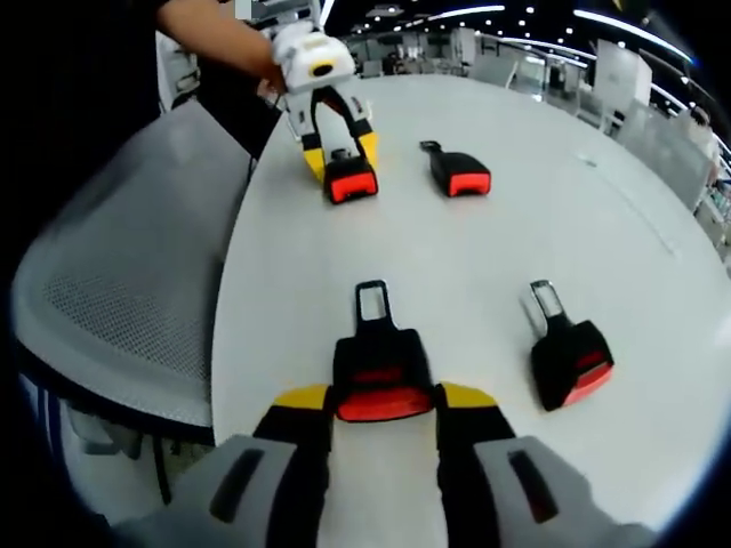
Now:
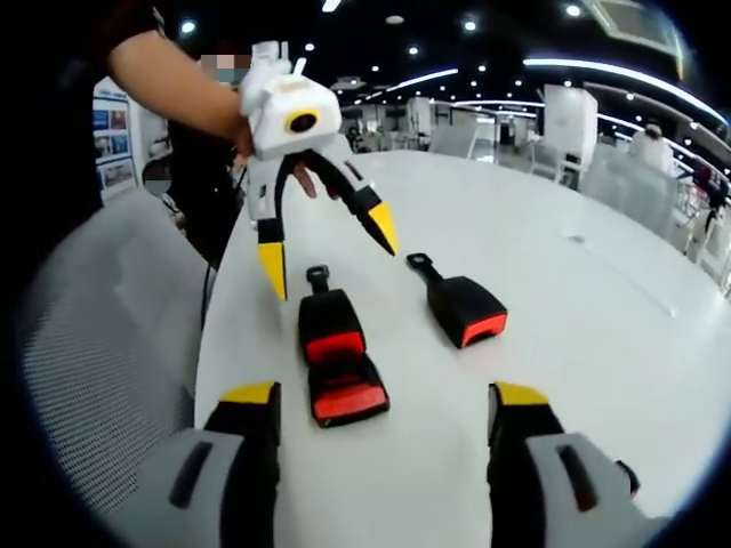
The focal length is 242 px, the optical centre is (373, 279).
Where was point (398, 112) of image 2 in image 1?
[441, 40]
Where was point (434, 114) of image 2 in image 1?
[480, 46]
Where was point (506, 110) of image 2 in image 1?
[557, 54]
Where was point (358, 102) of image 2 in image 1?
[397, 28]
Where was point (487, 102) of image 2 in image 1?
[536, 43]
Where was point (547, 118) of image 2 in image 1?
[598, 71]
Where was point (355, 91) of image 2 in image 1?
[394, 18]
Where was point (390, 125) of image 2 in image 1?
[432, 52]
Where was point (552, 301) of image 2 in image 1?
[545, 192]
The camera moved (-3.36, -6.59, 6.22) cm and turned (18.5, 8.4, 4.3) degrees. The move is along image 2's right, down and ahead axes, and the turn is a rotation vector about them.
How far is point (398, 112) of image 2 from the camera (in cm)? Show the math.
Match in image 1: (441, 40)
Lens distortion: too large to triangulate
Estimated depth ≈ 532.8 cm
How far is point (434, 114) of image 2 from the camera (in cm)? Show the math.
Match in image 1: (480, 46)
Lens distortion: too large to triangulate
Estimated depth ≈ 518.3 cm
